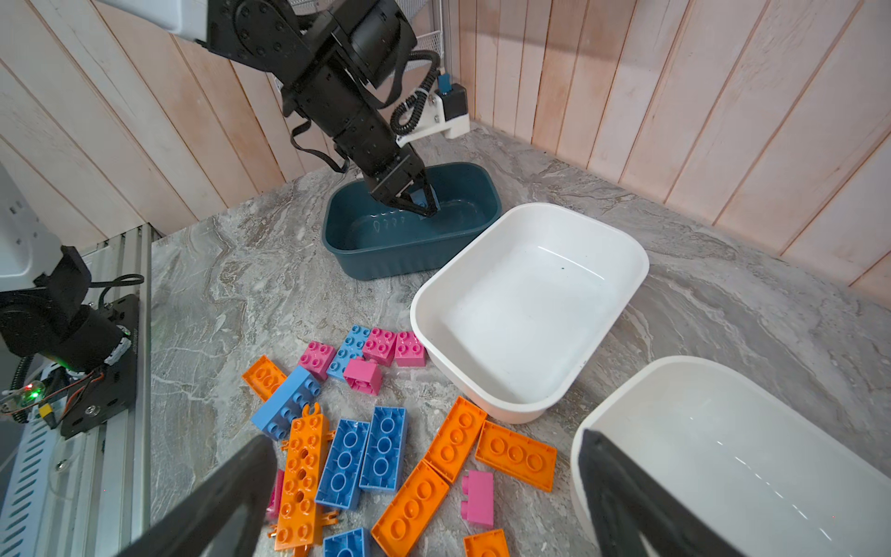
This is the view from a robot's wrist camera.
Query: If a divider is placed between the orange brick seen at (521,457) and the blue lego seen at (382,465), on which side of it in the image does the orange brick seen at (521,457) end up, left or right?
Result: right
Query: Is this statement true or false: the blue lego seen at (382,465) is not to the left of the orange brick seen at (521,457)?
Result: false
